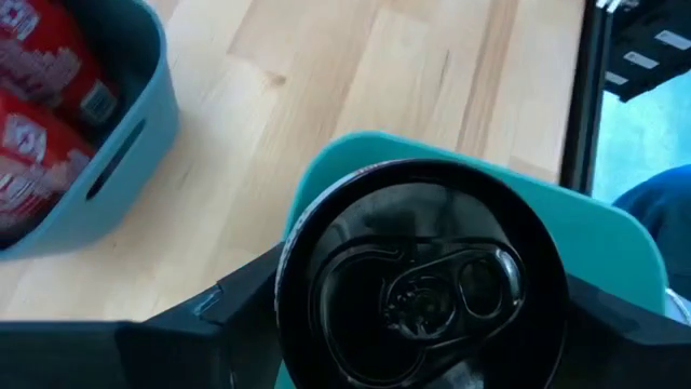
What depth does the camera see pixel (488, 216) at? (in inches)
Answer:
Approximately 2.7 in
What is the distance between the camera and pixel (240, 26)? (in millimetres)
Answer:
Approximately 265 mm
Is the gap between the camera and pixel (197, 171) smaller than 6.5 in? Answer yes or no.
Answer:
No
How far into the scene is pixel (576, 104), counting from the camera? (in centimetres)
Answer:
Approximately 31.1 cm
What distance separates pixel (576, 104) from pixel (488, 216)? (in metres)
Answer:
Approximately 0.311 m
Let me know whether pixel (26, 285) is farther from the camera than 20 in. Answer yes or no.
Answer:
No
